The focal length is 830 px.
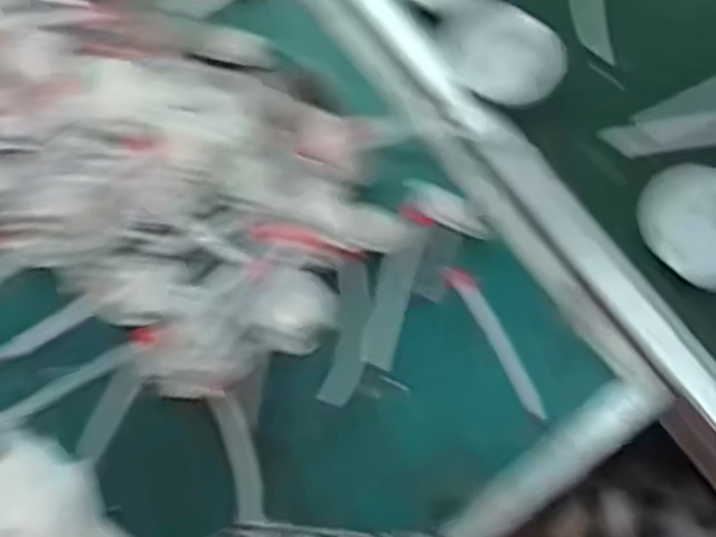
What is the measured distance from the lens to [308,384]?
22.02 inches

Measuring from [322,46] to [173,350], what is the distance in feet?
0.786

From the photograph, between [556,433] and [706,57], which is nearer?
[556,433]

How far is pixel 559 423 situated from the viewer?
52.5 cm

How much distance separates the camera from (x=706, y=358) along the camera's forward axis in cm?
50.8

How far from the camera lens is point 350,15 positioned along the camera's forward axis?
0.619 metres

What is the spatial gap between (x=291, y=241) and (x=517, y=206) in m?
0.154

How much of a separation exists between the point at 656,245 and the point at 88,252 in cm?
37.7

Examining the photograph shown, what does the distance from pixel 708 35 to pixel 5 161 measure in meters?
0.539

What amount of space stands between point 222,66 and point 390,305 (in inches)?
8.17

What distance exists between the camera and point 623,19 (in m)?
0.688

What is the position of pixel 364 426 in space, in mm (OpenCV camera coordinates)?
(7, 100, 548)

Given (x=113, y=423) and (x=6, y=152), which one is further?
(x=6, y=152)

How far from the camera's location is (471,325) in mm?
543

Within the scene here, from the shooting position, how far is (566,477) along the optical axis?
20.36 inches

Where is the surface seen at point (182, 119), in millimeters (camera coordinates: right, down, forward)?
(-116, -102, 588)

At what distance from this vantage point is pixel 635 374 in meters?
0.522

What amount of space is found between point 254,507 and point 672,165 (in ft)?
1.153

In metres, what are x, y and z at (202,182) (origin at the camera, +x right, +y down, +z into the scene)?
(-0.101, -0.058, 0.581)

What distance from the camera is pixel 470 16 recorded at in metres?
0.603

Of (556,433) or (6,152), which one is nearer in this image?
(556,433)
